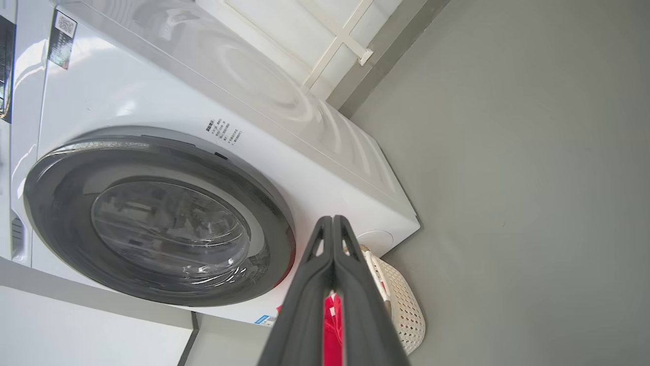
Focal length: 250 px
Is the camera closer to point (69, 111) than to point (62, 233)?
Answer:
Yep
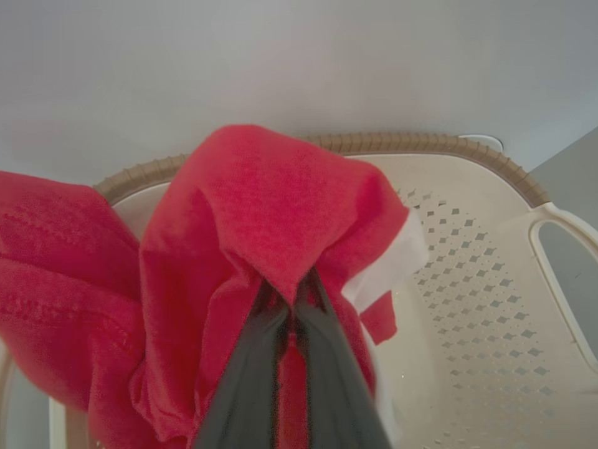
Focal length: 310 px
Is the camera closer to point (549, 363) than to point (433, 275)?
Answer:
Yep
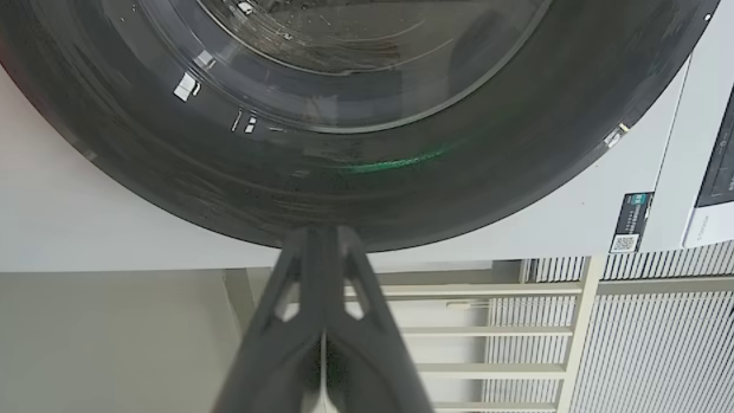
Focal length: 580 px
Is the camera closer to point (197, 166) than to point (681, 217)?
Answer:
Yep
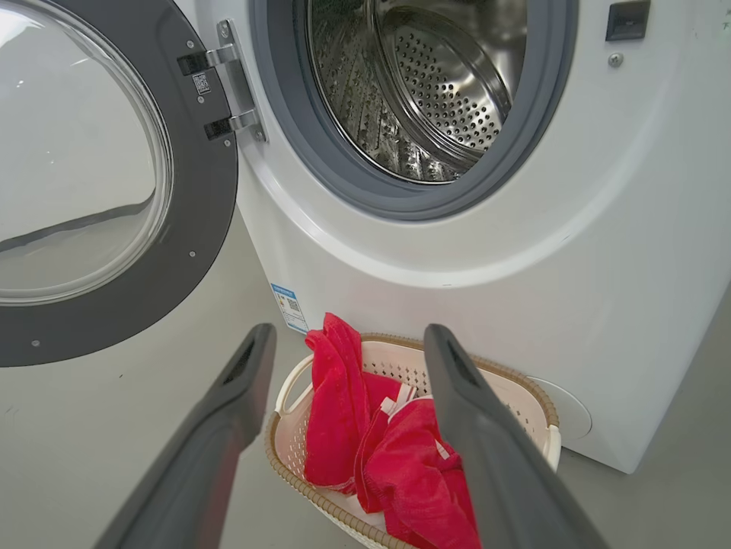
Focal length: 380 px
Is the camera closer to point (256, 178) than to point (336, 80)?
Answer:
Yep
